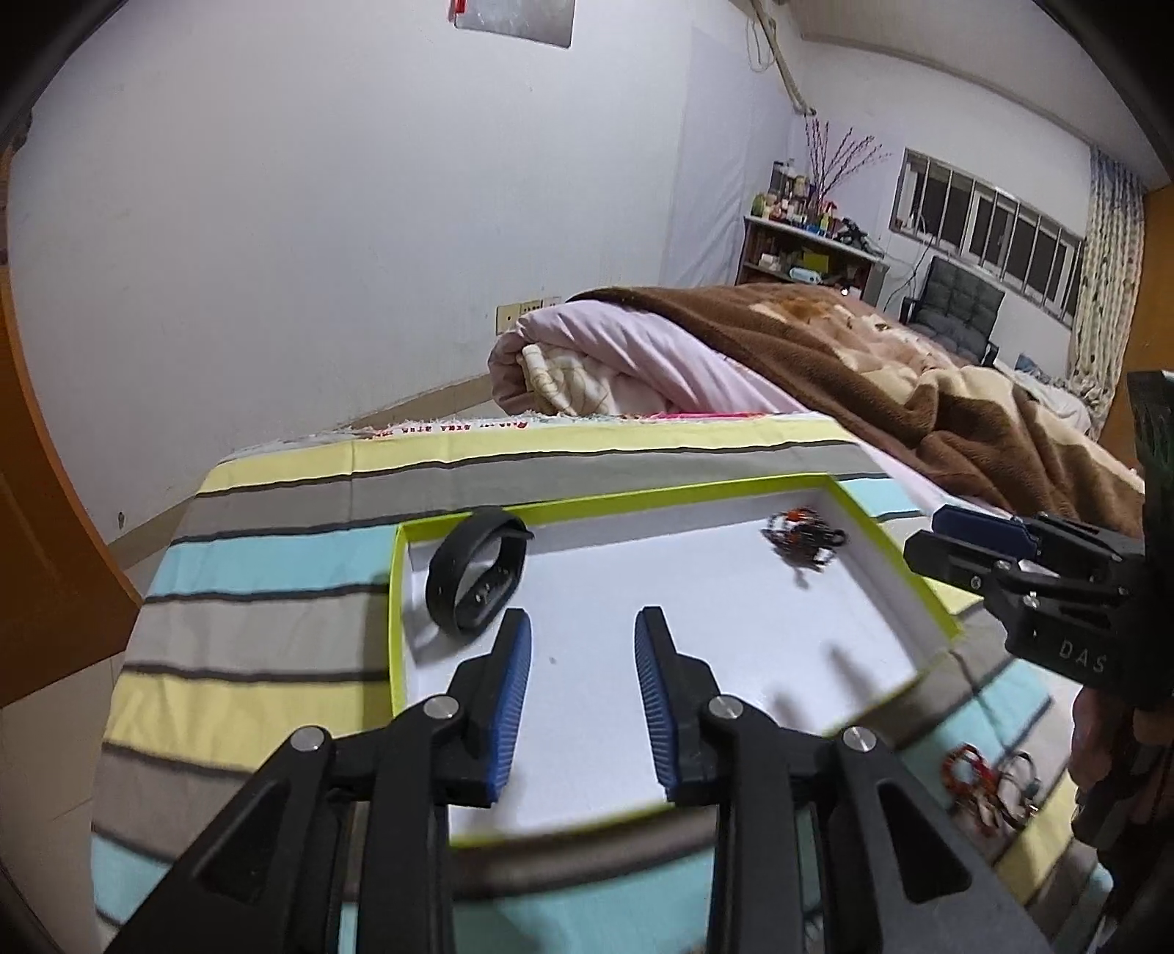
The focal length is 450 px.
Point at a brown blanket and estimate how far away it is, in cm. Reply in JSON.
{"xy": [918, 382], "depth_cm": 56.4}
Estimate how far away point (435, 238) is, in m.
1.005
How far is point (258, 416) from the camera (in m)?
0.915
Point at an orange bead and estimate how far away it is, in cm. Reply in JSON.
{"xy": [796, 516], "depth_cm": 26.2}
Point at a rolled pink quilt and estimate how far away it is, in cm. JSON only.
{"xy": [610, 368], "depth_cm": 57.8}
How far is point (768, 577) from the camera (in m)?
0.248
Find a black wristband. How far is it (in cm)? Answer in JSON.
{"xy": [478, 580], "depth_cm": 21.7}
